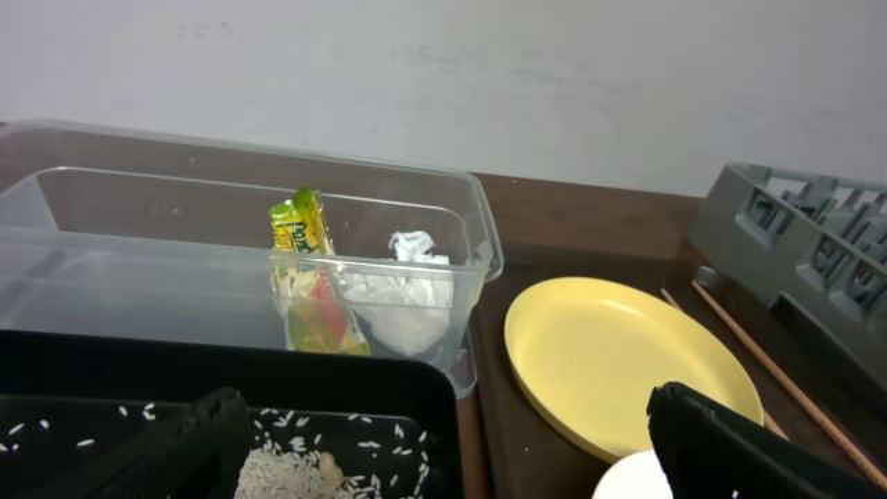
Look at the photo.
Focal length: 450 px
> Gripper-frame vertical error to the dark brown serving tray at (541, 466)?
Down: 6.2 inches.
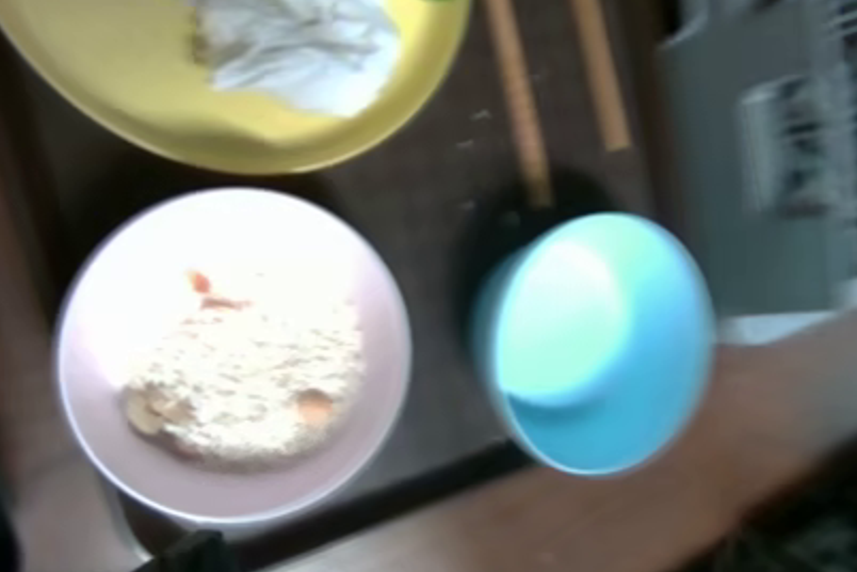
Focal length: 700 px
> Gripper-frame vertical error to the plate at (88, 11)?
Up: 2.5 inches.
